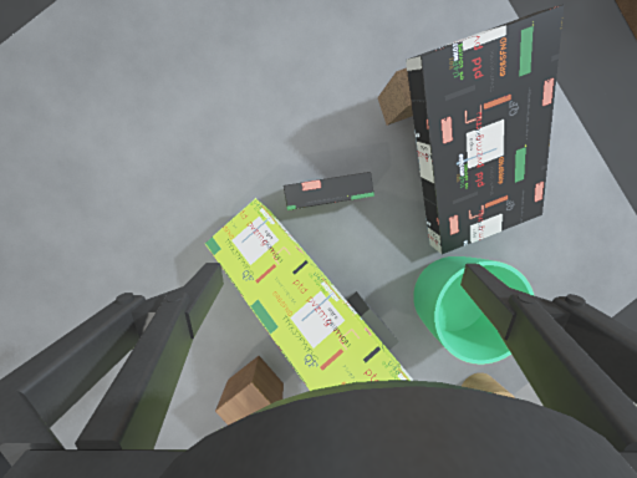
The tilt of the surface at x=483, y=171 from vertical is 68°.
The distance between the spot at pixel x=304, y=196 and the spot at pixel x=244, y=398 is 0.203 m.
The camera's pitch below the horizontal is 83°.
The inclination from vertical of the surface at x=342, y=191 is 90°.
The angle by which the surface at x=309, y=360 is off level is 24°.
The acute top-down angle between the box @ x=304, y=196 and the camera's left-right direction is 9°.
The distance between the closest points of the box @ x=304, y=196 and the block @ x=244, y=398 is 0.167 m.
